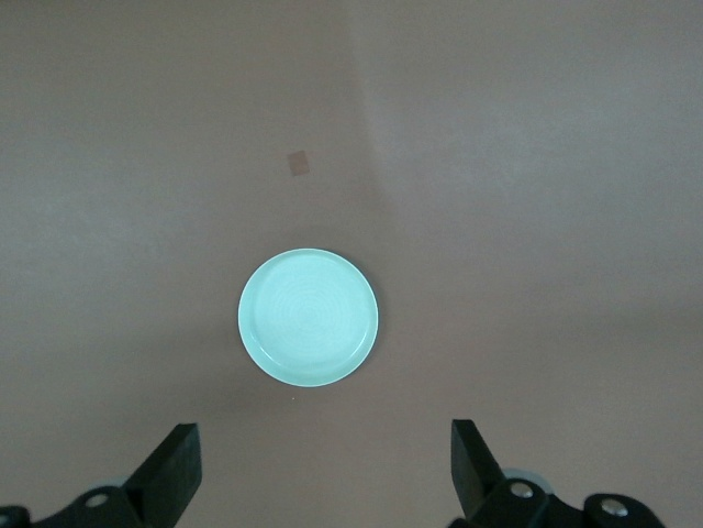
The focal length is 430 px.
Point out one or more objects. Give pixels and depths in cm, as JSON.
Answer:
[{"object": "green plate", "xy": [310, 317], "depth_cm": 57.4}]

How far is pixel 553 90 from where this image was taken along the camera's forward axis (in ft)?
1.79

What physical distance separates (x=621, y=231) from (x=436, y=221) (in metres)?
0.24

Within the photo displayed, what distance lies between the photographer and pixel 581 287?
56.8 cm

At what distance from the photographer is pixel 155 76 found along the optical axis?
21.48 inches

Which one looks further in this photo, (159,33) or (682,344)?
(682,344)

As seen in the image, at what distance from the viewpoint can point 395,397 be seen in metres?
0.58

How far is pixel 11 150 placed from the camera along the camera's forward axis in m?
0.56

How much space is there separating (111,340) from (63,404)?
4.57 inches

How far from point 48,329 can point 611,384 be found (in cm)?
77.6

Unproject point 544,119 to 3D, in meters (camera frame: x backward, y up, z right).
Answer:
(-0.549, 0.194, 0.246)

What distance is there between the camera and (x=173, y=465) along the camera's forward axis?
5.04 inches

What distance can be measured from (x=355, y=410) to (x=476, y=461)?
0.49 m

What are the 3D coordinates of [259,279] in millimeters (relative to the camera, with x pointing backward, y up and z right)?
(-568, -15, -127)

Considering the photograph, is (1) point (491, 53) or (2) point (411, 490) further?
(2) point (411, 490)

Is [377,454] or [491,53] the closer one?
[491,53]

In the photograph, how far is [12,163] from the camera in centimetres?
55.6

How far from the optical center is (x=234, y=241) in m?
0.57
